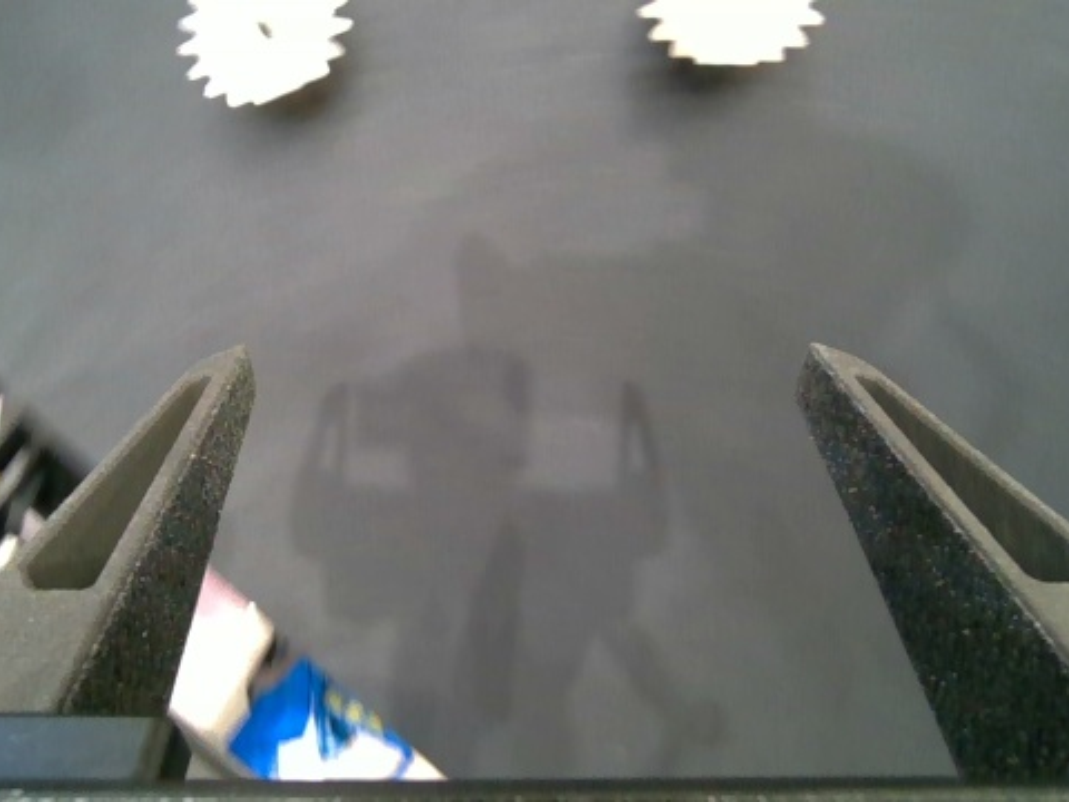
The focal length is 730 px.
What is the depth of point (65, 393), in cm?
25.2
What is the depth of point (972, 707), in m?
0.08
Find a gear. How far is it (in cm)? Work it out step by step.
Position in the image: (263, 47)
Edge pixels: (181, 53), (341, 53)
Apparent size = 341 − 181 = 160 px
Real size ≈ 5.4 cm
Depth = focal length × real size ÷ apparent size = 730 × 5.4 ÷ 160 = 24.6 cm
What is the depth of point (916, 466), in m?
0.09
